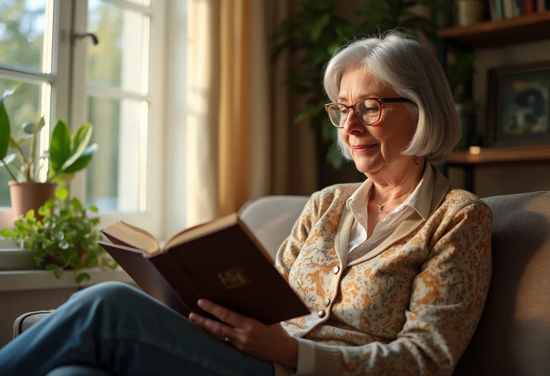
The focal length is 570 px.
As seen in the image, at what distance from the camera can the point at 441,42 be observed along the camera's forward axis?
8.60ft

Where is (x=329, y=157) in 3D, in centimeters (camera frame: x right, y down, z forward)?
(26, -14, 269)

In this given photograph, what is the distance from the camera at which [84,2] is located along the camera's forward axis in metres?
2.30

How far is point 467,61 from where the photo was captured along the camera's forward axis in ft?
8.37

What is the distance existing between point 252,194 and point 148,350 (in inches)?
66.5

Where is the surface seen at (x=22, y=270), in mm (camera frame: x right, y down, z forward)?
(-820, 267, 1858)

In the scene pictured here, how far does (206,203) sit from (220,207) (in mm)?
90

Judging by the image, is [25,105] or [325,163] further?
[325,163]

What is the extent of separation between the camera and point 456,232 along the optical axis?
46.3 inches

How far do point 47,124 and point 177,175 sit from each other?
663 mm

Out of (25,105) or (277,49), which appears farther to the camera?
(277,49)

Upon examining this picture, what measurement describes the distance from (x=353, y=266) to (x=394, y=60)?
19.4 inches

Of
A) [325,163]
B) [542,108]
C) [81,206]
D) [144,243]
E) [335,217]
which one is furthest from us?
[325,163]

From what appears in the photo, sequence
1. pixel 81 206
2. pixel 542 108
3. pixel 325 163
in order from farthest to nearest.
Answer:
pixel 325 163 → pixel 542 108 → pixel 81 206

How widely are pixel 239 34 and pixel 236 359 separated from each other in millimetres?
1876

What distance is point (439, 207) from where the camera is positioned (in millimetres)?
1266

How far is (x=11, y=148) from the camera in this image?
212 cm

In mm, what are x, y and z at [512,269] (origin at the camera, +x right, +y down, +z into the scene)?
(530, 182, 1275)

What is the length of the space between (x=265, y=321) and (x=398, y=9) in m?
1.91

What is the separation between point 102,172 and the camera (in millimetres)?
2488

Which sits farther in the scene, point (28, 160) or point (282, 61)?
point (282, 61)

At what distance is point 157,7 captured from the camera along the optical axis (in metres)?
2.69

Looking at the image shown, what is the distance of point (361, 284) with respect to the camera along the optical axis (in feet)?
4.01
